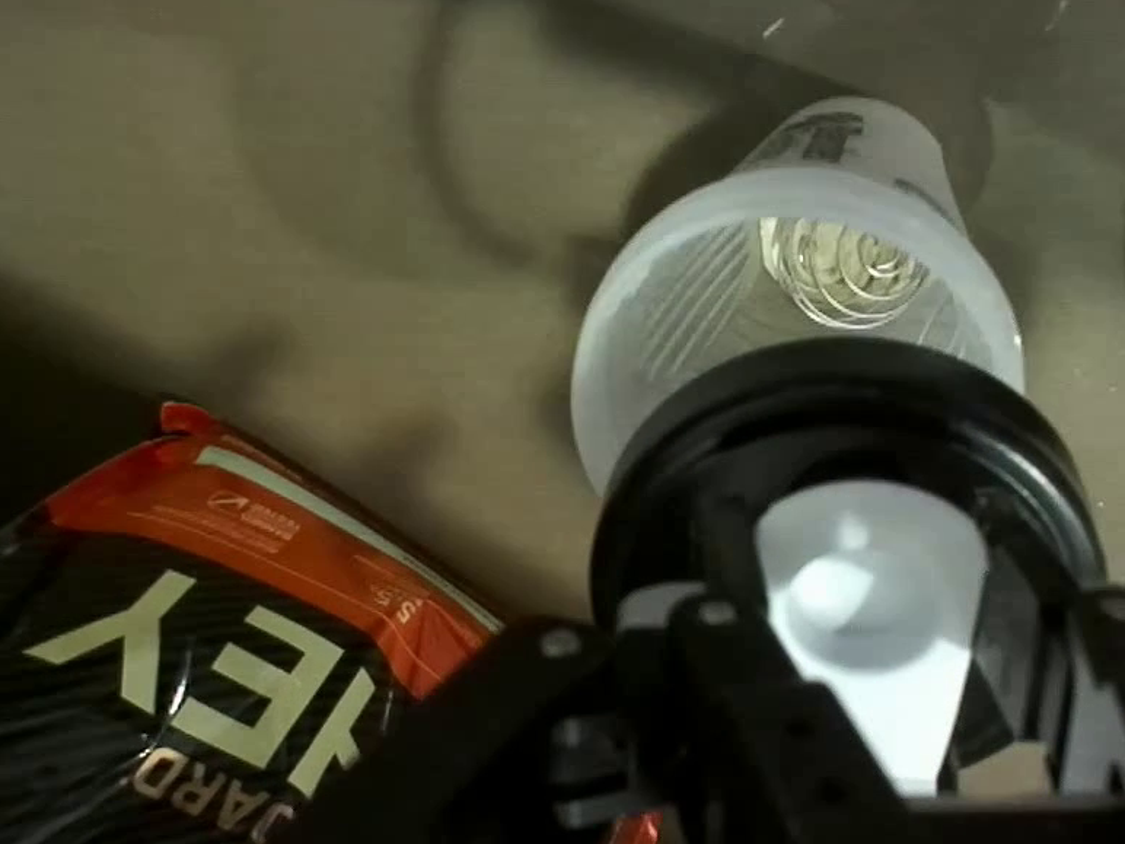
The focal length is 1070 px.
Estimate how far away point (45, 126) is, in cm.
43.2
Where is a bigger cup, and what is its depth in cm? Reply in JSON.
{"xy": [815, 248], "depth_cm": 35.1}
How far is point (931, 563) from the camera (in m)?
0.164
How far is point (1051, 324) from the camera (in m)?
0.379
